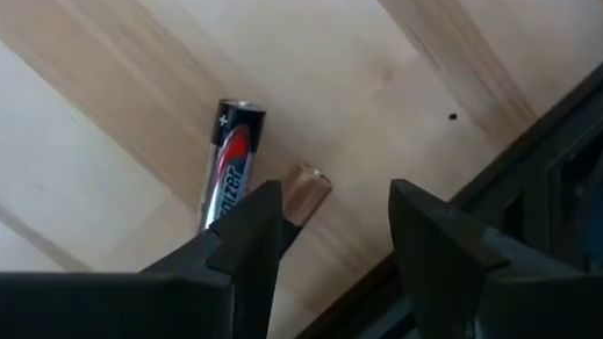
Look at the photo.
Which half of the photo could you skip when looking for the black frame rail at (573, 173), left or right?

left

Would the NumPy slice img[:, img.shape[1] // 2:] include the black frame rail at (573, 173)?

yes

